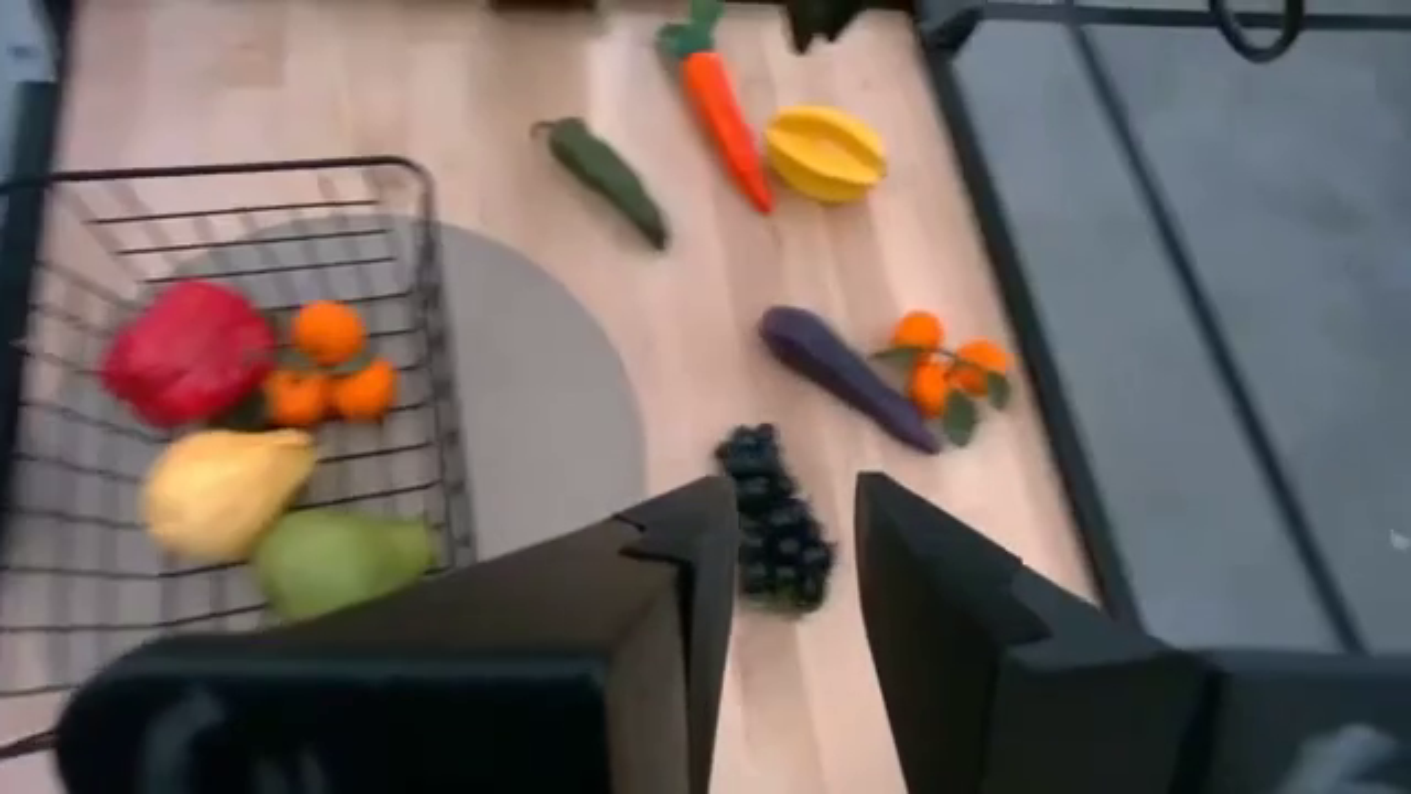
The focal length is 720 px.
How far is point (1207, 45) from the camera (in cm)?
237.9
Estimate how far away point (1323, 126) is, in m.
2.343
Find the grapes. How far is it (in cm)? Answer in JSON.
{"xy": [770, 519], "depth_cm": 46.0}
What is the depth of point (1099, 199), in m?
2.017
